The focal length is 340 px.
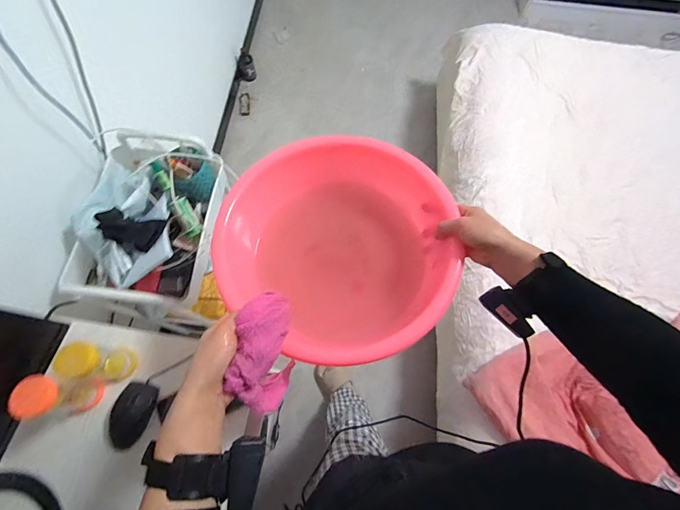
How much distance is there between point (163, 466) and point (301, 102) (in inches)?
72.19

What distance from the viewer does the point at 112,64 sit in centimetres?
131.6

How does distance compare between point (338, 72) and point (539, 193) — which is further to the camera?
point (338, 72)

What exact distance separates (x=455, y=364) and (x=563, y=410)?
285mm

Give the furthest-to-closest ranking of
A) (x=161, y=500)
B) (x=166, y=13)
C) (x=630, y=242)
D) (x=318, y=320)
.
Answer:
(x=166, y=13)
(x=630, y=242)
(x=318, y=320)
(x=161, y=500)

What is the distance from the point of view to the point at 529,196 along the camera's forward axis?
1.123 m

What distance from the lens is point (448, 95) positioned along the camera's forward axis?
1508 mm

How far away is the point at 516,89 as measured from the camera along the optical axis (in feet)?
4.203

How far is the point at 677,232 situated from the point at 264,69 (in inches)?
74.46

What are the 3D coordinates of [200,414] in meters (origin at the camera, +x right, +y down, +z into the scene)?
(-0.136, 0.155, 0.333)

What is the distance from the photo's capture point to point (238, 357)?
0.361 m

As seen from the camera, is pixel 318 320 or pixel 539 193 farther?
pixel 539 193

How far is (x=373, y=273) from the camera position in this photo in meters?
0.562

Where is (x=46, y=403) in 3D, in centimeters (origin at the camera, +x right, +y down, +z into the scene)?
(-43.1, 21.8, 50.1)

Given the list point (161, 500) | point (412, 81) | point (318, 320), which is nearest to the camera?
point (161, 500)

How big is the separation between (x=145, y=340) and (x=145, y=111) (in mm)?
1224

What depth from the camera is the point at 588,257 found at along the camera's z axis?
43.04 inches

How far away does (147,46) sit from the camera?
4.619ft

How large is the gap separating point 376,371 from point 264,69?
1595 mm

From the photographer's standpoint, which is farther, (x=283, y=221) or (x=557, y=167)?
(x=557, y=167)

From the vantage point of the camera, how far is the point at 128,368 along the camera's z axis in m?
0.630

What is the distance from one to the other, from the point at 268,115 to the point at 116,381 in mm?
1515

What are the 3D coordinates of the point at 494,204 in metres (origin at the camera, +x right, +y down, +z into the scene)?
(0.515, -0.167, 1.134)
